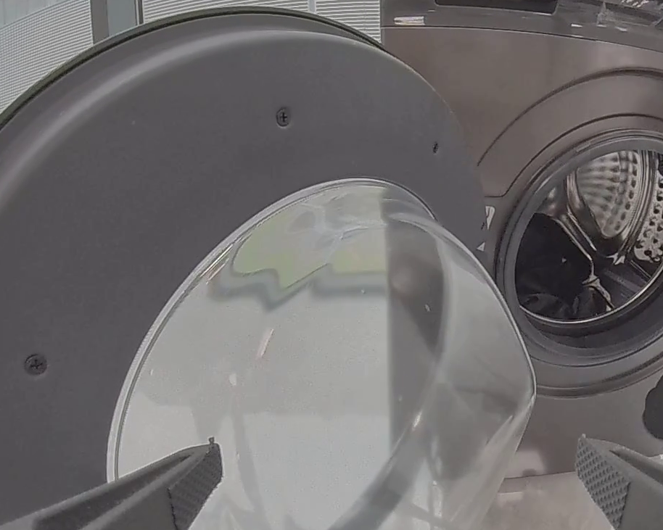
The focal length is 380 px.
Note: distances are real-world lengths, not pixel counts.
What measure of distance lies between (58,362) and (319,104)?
14.3cm

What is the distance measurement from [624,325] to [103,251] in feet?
2.041

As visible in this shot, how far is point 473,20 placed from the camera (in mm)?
294

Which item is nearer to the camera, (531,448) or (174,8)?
(531,448)

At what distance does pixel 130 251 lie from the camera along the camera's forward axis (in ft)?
0.402

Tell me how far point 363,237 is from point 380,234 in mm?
10

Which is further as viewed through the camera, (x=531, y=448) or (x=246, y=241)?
(x=531, y=448)

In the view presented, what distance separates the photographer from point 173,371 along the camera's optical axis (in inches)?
5.79

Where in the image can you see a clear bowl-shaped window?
(173,310)

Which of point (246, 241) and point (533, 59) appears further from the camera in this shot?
point (533, 59)

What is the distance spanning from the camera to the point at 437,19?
300 mm

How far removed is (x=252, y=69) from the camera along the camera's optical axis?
134mm

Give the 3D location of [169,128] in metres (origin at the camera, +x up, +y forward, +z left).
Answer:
(0.045, 0.120, 0.055)

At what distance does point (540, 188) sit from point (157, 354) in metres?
0.379

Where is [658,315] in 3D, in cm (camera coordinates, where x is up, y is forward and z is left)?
(-7.6, 41.5, -46.5)

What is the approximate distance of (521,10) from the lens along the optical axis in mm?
279

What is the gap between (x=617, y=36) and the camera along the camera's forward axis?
0.266 meters

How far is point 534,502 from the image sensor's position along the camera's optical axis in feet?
1.780
